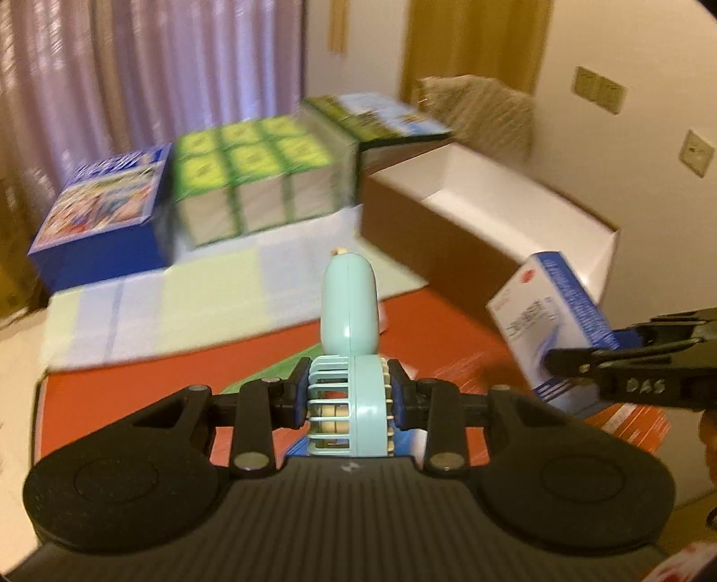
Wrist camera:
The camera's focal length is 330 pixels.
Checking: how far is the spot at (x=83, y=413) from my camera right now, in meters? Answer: Maybe 0.274 m.
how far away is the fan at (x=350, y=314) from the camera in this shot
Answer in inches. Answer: That's 6.0 in.
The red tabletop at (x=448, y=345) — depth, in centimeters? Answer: The red tabletop at (x=448, y=345) sits about 38.4 cm away.
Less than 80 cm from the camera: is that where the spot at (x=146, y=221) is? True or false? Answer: True
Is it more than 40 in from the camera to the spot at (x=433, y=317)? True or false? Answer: False
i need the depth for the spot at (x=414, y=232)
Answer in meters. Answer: Roughly 0.411 m from the viewpoint.
